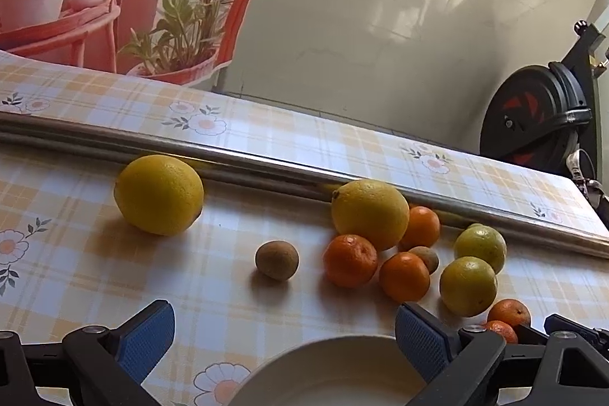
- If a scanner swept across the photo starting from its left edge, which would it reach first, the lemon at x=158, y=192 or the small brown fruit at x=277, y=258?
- The lemon
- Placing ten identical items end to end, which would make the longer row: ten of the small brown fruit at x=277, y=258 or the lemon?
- The lemon
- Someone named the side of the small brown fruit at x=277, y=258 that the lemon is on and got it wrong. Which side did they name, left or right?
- Right
